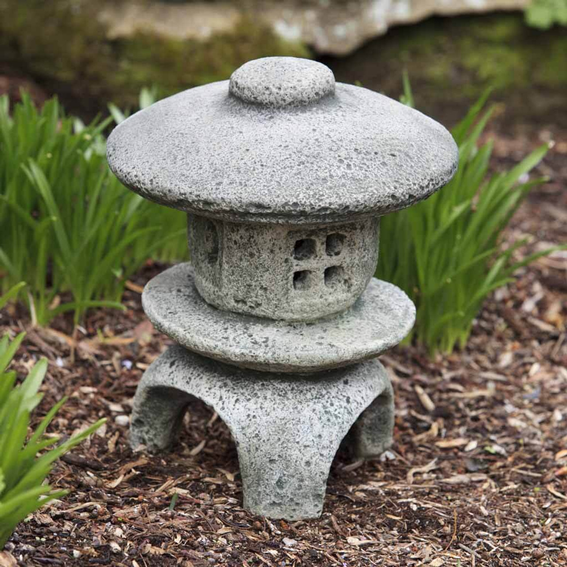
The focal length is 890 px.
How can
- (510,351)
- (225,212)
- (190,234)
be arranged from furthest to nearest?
(510,351)
(190,234)
(225,212)

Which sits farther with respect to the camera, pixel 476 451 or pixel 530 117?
pixel 530 117

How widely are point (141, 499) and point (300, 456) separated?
470 millimetres

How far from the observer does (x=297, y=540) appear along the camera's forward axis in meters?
2.45

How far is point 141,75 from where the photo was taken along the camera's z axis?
504 cm

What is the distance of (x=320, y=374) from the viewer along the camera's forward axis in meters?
2.57

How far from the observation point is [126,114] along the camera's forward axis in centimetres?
362

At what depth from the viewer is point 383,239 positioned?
335 cm

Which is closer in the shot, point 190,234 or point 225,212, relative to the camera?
point 225,212

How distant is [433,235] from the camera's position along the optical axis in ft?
10.5

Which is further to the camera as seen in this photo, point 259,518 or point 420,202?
point 420,202

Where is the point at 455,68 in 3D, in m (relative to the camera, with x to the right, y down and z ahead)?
(1.07, -1.34, 5.57)

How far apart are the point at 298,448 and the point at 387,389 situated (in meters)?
0.43

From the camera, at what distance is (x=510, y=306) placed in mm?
3973

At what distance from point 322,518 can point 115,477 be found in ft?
2.06

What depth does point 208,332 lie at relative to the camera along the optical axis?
2.46 meters

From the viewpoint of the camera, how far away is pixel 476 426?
10.6 feet

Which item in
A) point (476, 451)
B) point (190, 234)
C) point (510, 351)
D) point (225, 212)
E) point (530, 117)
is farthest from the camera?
point (530, 117)

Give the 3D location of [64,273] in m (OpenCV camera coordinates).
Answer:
(-0.81, -0.04, 3.29)

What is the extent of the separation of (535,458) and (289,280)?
1210 mm

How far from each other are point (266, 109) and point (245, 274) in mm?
445

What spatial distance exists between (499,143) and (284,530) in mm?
3677

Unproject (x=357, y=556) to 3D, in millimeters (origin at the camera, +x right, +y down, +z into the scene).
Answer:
(198, 729, 2387)
